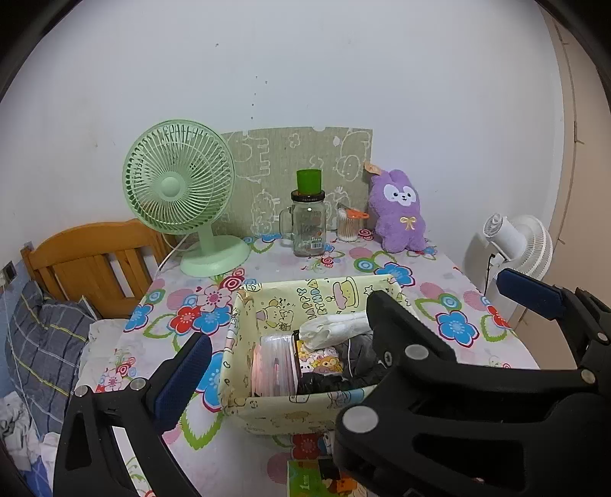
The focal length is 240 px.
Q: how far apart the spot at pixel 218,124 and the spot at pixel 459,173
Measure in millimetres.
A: 719 millimeters
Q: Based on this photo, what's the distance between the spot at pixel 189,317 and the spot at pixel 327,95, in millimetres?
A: 574 millimeters
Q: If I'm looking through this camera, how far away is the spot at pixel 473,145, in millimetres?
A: 545 millimeters
